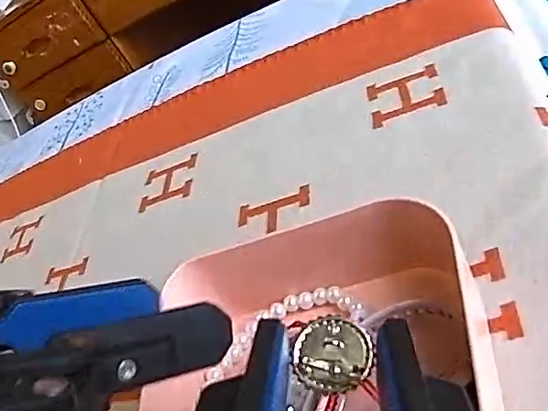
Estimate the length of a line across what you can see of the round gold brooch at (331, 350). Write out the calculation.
True size ≈ 1.8 cm
Endpoints: (330, 317), (334, 394)
Apparent size = √((334 − 330)² + (394 − 317)²) = 77 px
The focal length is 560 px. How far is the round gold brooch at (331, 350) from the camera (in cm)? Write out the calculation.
Depth = focal length × true size / apparent size = 560 × 1.8 / 77 = 13.1 cm
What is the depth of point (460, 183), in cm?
26.5
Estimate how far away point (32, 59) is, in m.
1.15
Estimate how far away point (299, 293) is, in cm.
25.1
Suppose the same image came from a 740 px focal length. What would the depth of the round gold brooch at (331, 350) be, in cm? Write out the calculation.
Depth = focal length × true size / apparent size = 740 × 1.8 / 77 = 17.3 cm
